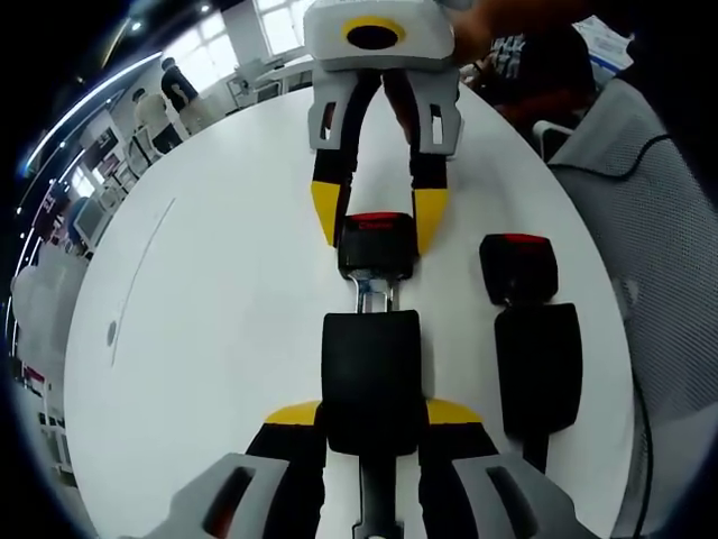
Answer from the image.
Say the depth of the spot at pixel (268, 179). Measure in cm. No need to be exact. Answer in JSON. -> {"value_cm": 24}
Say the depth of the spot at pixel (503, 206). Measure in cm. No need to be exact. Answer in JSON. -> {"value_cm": 18}
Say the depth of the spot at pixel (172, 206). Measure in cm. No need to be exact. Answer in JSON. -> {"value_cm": 28}
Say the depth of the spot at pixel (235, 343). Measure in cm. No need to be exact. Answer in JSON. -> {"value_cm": 15}
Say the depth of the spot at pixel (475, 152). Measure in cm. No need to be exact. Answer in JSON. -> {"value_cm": 22}
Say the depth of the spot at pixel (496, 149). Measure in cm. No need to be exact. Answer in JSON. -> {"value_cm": 22}
